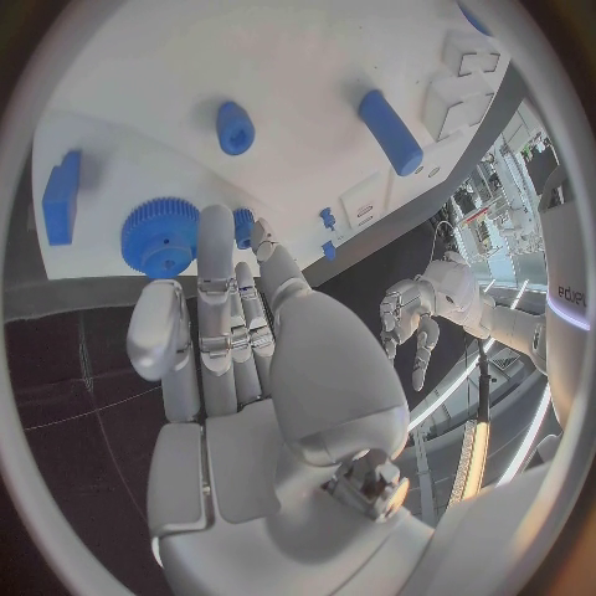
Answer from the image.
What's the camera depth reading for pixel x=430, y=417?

220.7 cm

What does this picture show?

A grey robotic hand reaches toward blue gears and other blue parts on a white surface, with another robotic hand visible to the right.

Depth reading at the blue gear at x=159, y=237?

8.2 cm

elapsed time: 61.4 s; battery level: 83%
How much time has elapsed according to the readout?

The elapsed time is 61.4 s.

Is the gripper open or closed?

Partly open

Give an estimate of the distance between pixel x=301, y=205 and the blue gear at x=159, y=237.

13.3 cm

